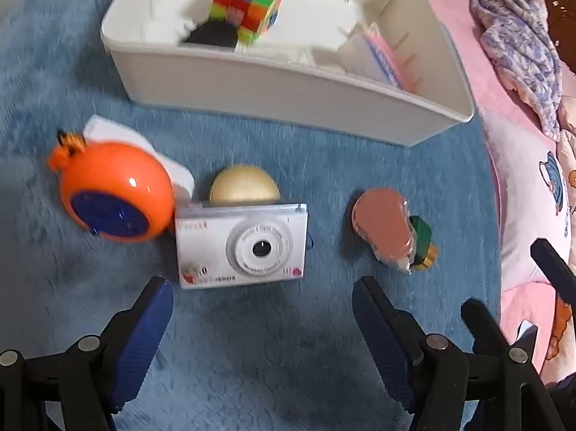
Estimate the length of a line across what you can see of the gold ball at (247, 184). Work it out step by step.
Physical span ~ 4.8 cm
Opposite edges: (211, 186), (275, 183)
Apparent span = sqrt((275 - 211)**2 + (186 - 183)**2) = 64 px
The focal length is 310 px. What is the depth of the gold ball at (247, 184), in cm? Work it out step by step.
Distance from the camera = focal length * physical span / apparent span = 310 * 4.8 / 64 = 23.2 cm
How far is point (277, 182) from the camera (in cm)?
24.7
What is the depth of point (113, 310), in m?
0.192
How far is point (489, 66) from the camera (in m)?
0.638
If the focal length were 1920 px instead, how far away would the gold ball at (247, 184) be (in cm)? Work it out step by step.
Distance from the camera = focal length * physical span / apparent span = 1920 * 4.8 / 64 = 144.0 cm
